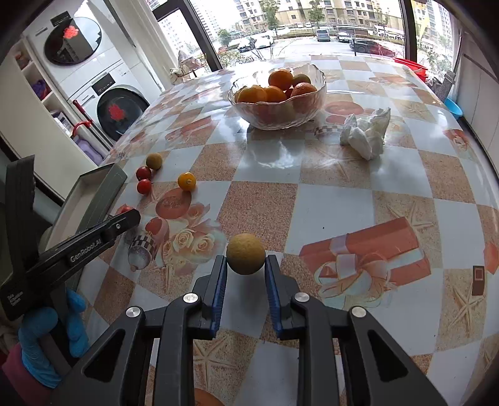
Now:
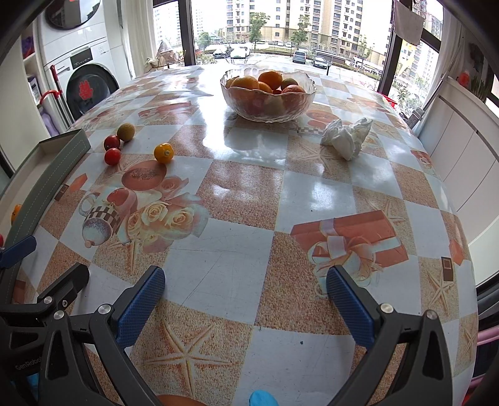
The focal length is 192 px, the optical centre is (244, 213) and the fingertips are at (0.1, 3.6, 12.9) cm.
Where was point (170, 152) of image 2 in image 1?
[192, 180]
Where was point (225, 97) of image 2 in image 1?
[237, 112]
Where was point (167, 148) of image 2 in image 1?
[188, 177]
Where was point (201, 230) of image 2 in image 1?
[220, 255]
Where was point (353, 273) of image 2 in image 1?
[362, 294]
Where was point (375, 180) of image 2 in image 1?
[400, 179]
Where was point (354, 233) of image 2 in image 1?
[368, 249]
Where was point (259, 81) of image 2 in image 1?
[268, 86]
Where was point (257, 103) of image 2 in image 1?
[266, 113]
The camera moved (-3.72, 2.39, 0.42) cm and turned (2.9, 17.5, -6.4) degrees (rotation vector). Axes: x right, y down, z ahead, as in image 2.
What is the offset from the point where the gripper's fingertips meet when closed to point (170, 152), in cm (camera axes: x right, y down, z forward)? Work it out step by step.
Match in image 1: (192, 180)
Lens distortion: too large to triangulate
Depth by eye ≈ 16.8 cm
Right of the camera ≈ -7.1 cm
Down from the camera ≈ -5.8 cm
From the fingertips = (right, down, depth) - fingertips = (-7.1, -5.8, 16.8) - (0.1, 3.6, 12.9) = (-7.2, -9.4, 3.9) cm
Between the fingers? no
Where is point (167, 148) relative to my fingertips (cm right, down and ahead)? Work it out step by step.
Match in image 1: (188, 177)
Lens distortion: too large to triangulate
Depth by eye ≈ 16.5 cm
Right of the camera ≈ -7.3 cm
Down from the camera ≈ -6.2 cm
From the fingertips = (right, down, depth) - fingertips = (-7.3, -6.2, 16.5) - (0.1, 3.6, 12.9) = (-7.4, -9.8, 3.6) cm
Between the fingers? no
